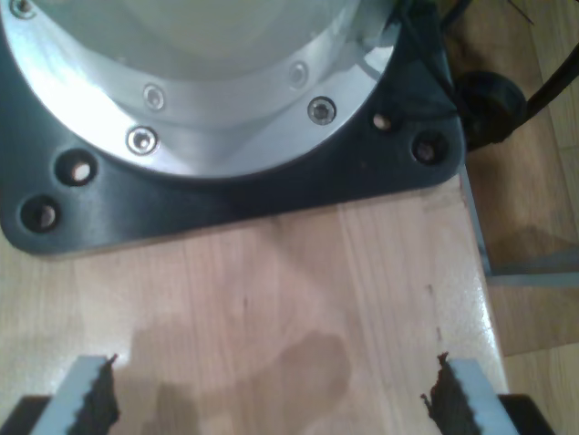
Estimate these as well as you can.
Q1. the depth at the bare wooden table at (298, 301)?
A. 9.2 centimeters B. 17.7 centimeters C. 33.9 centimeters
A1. B

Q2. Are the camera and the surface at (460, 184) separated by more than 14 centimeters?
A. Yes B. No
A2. A

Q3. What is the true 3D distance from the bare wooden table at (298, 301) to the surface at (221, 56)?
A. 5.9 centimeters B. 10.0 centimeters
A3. B

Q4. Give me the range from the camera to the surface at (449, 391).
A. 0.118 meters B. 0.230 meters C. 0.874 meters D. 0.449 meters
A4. A

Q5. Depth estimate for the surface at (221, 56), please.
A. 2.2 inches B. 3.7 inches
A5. B

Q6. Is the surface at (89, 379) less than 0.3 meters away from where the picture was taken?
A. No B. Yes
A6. B

